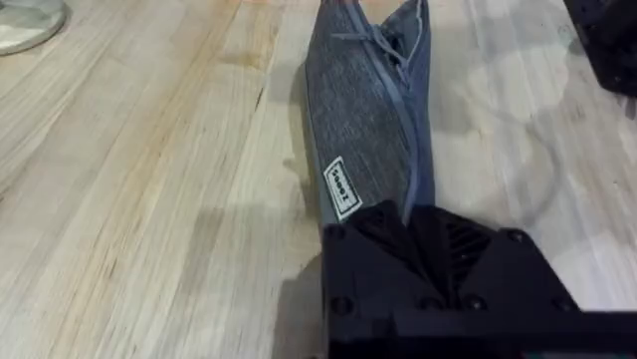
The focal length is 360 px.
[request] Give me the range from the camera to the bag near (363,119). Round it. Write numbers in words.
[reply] Twenty-three centimetres
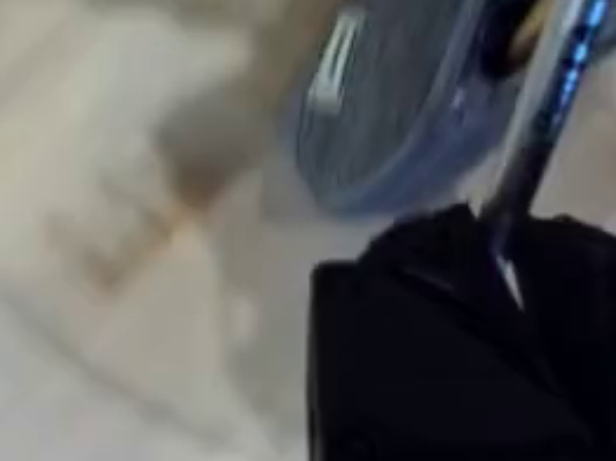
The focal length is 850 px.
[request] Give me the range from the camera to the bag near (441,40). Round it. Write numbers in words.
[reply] Thirty centimetres
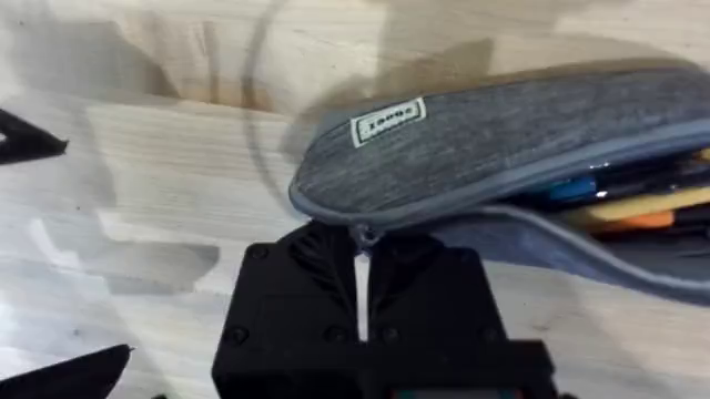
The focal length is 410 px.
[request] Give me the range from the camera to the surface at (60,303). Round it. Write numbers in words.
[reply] Thirty-one centimetres
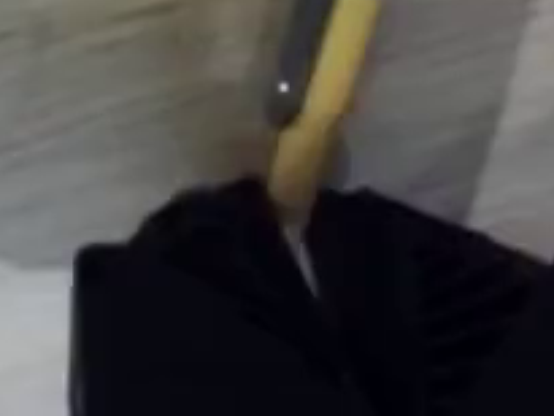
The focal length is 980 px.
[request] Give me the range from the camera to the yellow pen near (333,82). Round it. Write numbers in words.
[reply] Twenty centimetres
